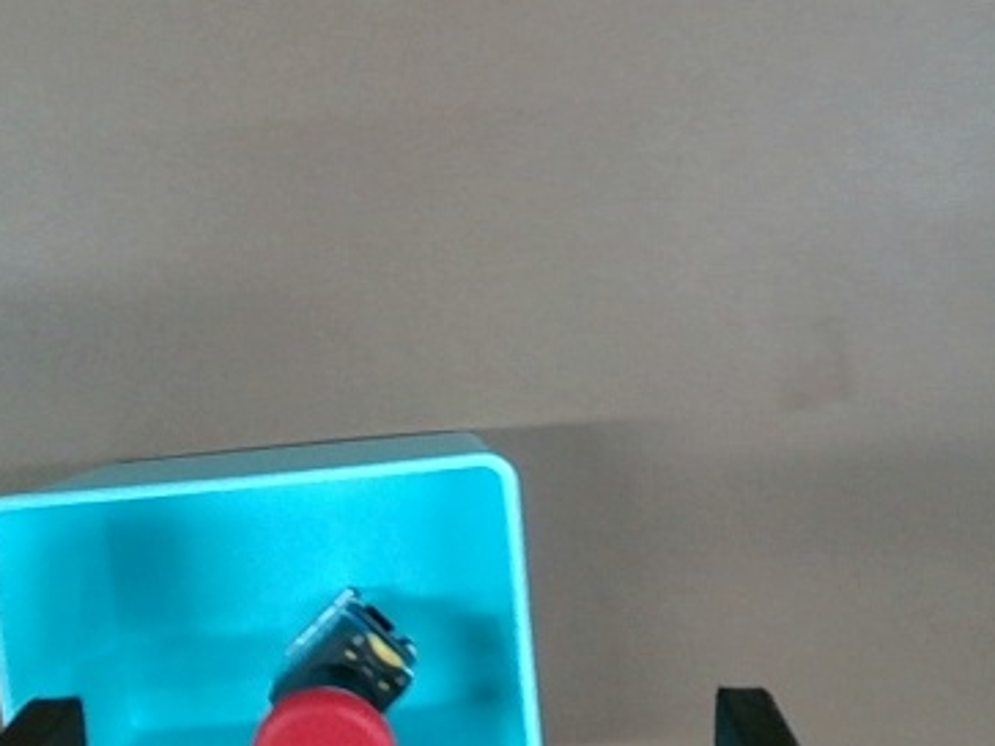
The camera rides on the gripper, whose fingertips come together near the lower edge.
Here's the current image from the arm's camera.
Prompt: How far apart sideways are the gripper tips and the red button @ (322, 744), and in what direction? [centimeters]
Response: Left by 3cm.

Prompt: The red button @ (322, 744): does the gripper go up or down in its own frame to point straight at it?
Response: Down.

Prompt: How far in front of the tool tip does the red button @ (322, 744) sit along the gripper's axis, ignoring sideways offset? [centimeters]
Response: 11cm.

